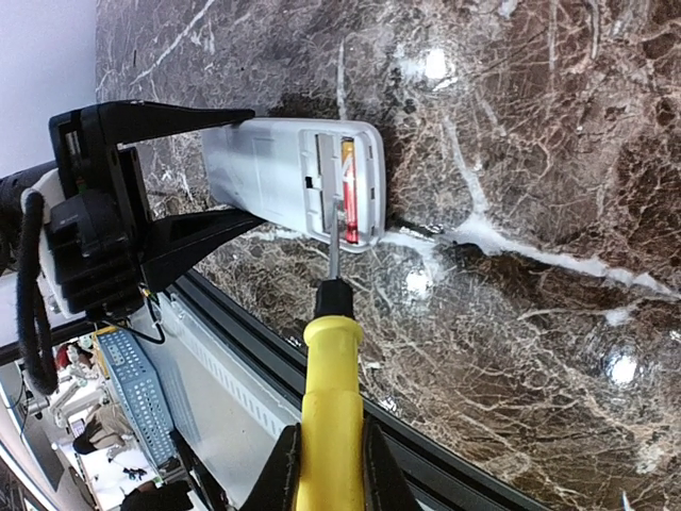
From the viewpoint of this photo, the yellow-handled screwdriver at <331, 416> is 87 mm away.
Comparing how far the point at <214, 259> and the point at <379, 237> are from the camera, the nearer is the point at <379, 237>.
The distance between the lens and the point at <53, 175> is 130 mm.
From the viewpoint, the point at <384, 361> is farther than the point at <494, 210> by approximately 60 mm.
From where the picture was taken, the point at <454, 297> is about 139 mm away.
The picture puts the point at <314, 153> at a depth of 149 mm.
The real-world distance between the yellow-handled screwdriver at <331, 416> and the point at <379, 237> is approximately 84 mm.
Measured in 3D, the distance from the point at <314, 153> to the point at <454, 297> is 82 mm.
